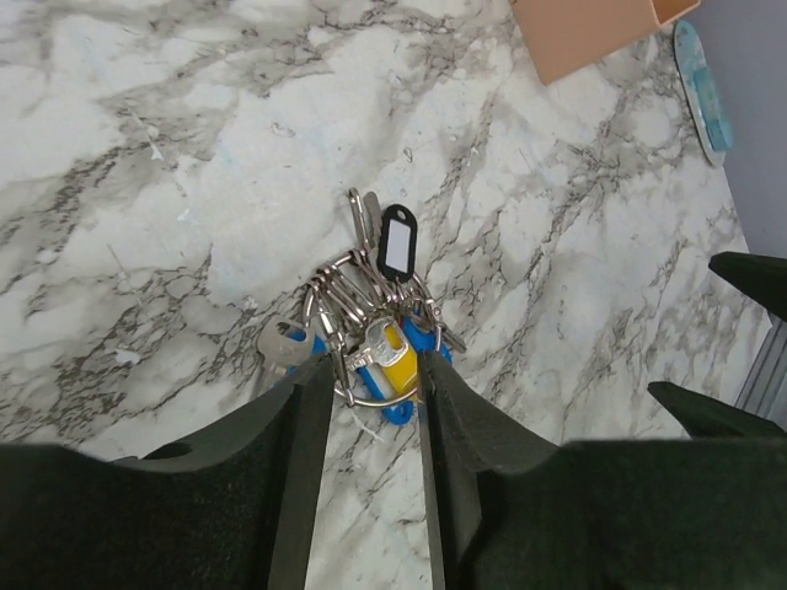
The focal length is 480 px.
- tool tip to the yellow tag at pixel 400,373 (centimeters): 11.4
